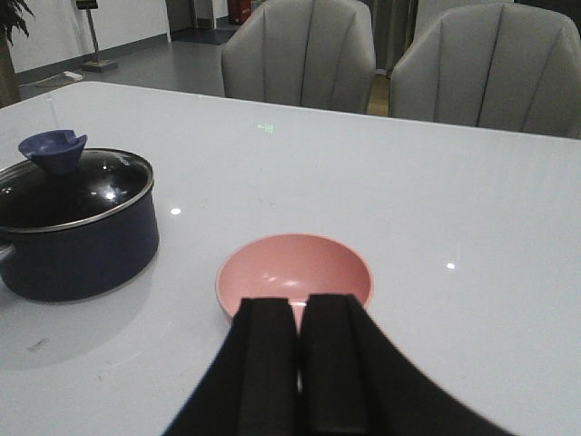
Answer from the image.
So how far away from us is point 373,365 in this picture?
About 83 mm.
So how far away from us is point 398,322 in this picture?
About 416 mm.
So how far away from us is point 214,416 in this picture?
About 72 mm.
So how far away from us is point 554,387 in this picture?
About 357 mm.
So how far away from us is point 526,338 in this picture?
About 401 mm.
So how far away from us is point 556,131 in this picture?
About 1104 mm.
